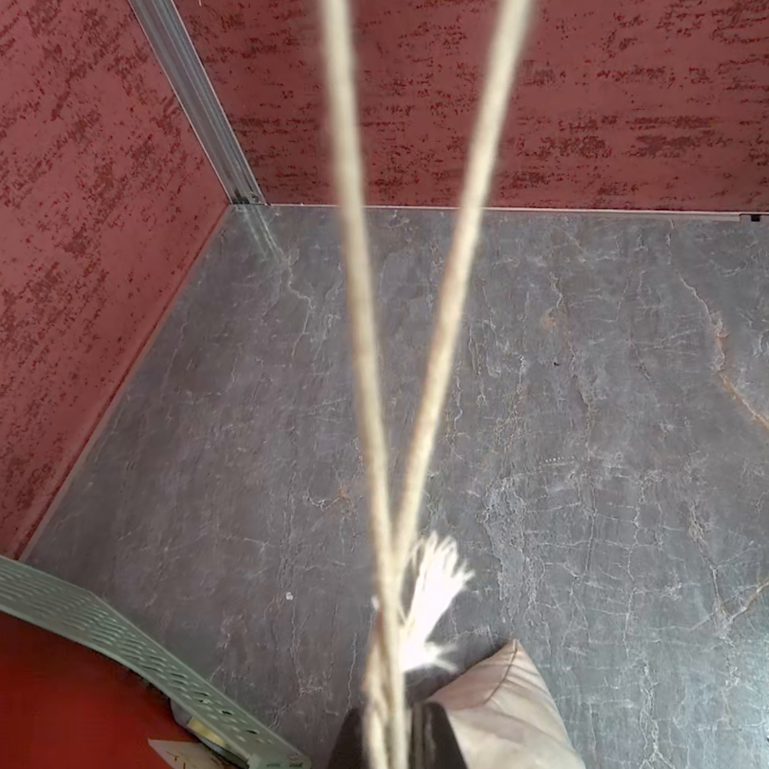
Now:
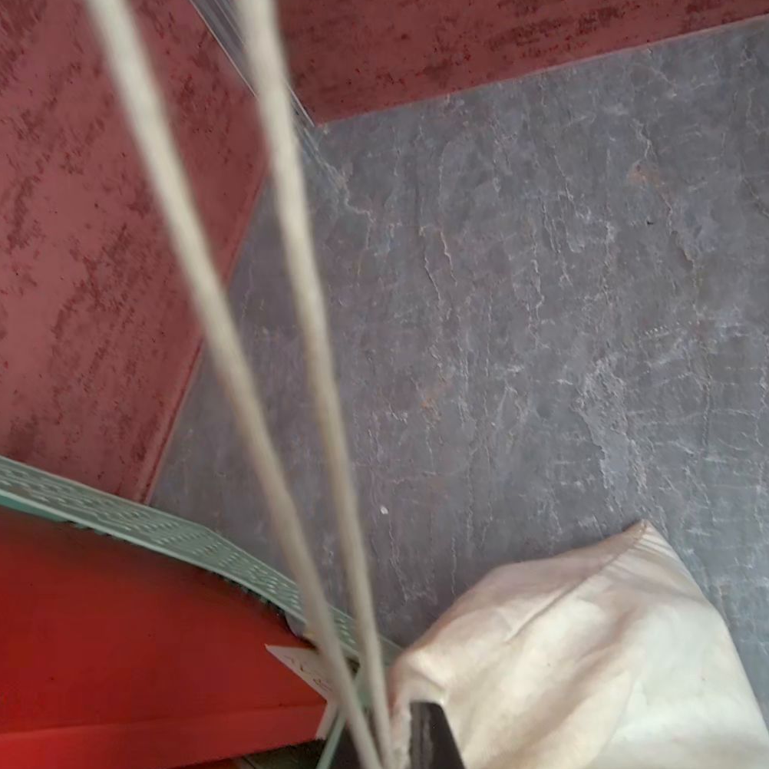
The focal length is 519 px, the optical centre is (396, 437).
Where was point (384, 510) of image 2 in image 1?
[289, 596]
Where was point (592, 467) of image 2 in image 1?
[490, 577]
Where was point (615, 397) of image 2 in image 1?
[515, 515]
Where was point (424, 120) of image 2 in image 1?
[372, 227]
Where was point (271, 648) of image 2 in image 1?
[153, 743]
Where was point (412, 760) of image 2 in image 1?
on the gripper
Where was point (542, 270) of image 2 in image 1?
[463, 387]
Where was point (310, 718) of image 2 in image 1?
out of view
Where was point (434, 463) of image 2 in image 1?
[344, 555]
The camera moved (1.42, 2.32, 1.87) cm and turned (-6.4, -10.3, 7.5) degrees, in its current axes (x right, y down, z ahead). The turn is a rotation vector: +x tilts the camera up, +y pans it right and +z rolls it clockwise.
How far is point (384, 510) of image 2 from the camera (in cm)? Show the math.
In image 1: (289, 596)
Lens distortion: small, but non-square pixels can throw off triangulation
Estimated depth ≈ 43.3 cm
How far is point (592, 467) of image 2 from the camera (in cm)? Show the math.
In image 1: (490, 577)
Lens distortion: small, but non-square pixels can throw off triangulation
Estimated depth ≈ 37.6 cm
